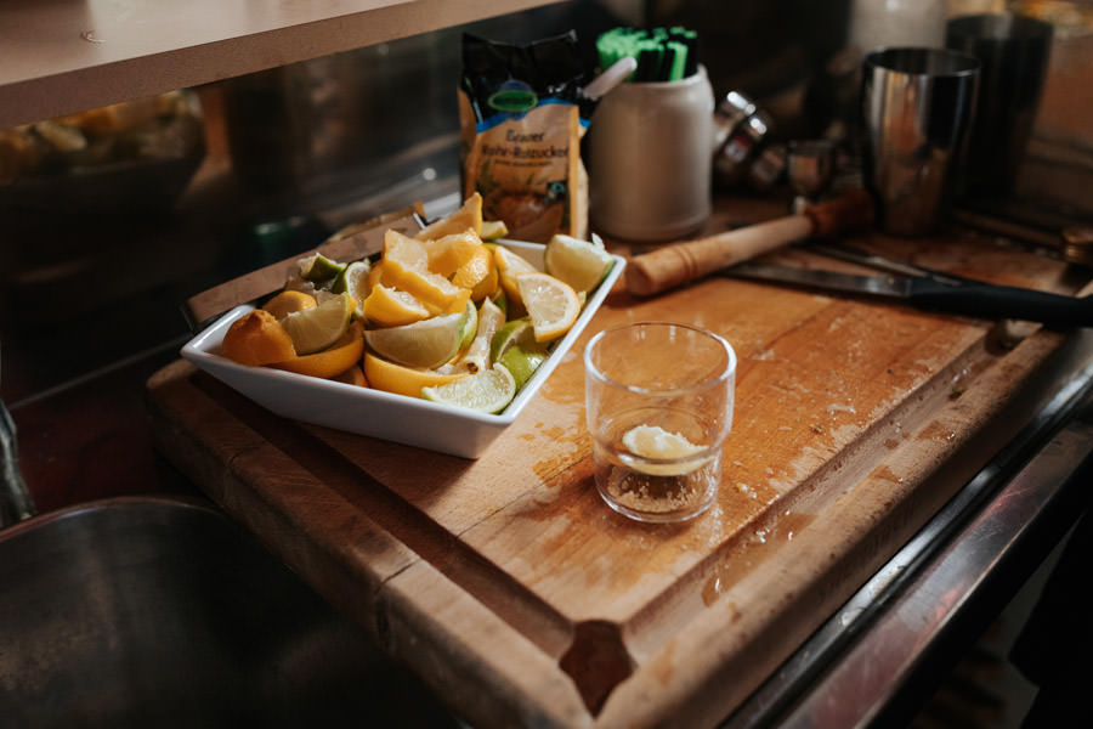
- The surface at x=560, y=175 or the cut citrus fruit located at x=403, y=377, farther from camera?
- That's the surface at x=560, y=175.
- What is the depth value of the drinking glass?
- 82.1cm, roughly.
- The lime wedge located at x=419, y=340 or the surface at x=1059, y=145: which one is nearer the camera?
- Should be the lime wedge located at x=419, y=340.
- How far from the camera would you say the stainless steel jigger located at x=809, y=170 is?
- Close to 115.3cm.
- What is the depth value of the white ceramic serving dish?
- It's about 78.3cm away.
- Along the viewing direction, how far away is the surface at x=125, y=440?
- Maybe 94.8cm.
